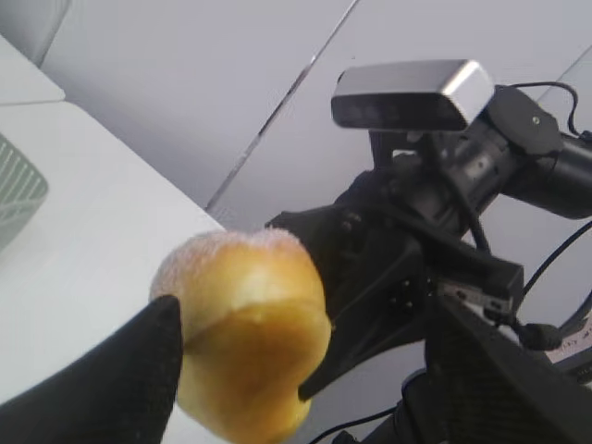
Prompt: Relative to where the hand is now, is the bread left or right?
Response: Left, I think.

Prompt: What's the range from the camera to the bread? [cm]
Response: 11.2cm or so.

